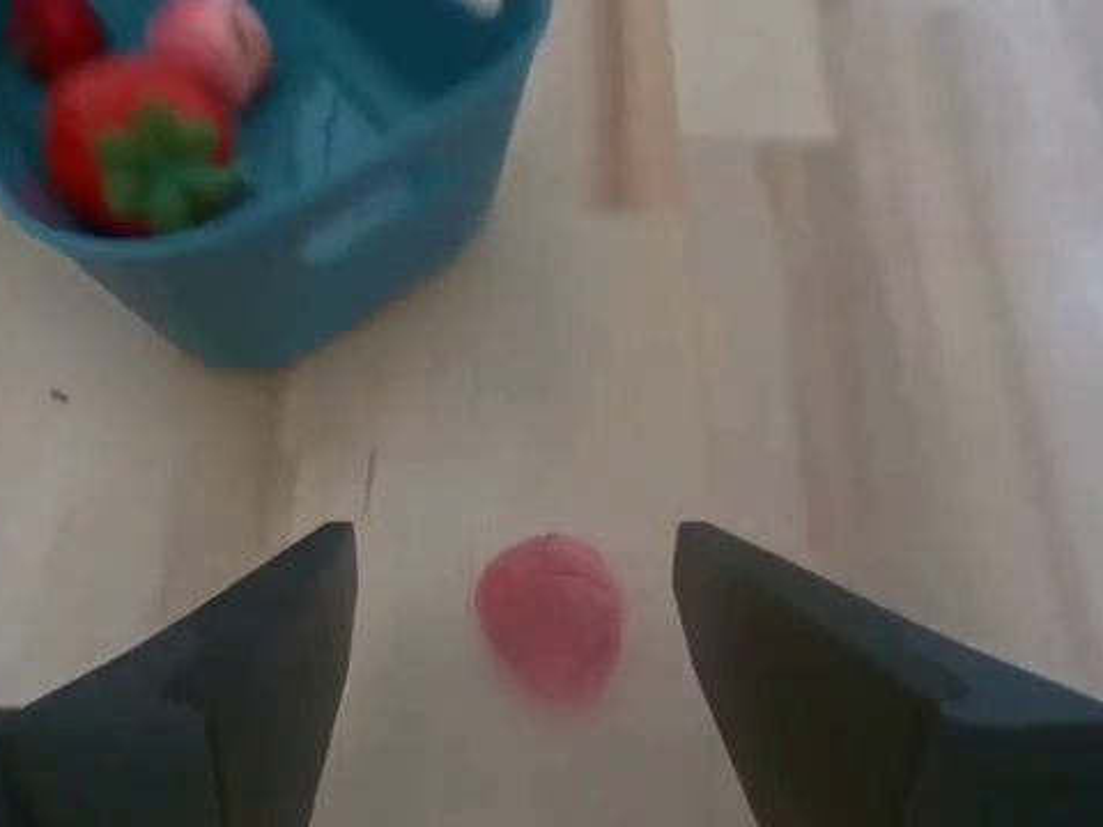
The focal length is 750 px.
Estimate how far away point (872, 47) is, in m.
0.208
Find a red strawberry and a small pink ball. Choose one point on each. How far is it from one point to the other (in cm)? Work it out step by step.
Red strawberry: at (143, 129), depth ≈ 15.8 cm
Small pink ball: at (203, 37), depth ≈ 17.7 cm
Gap in the image plane ≈ 3.0 cm
Depth gap = 17.7 - 15.8 = 1.9 cm
Total distance = √(gap in the image plane² + depth gap²) = √(3.0² + 1.9²) = 3.6 cm
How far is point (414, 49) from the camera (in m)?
0.192
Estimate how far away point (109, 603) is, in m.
0.150
